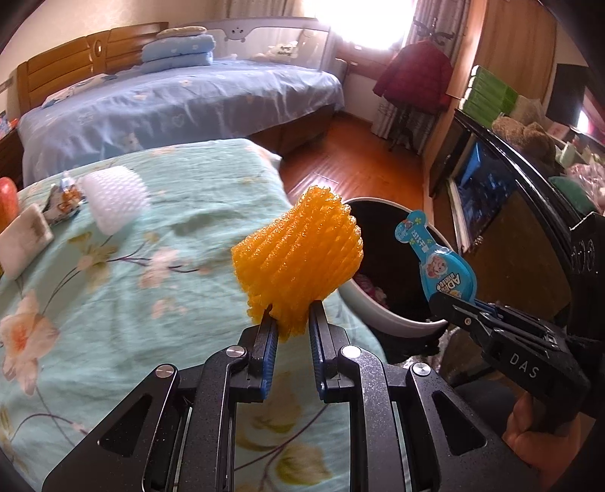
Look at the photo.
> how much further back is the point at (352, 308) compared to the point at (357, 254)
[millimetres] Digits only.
84
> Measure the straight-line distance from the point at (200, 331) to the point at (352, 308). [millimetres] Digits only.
136
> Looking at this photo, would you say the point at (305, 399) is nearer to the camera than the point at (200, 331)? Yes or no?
yes
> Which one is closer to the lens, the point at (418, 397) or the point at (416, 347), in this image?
point at (418, 397)
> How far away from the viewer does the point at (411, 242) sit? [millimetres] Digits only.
193
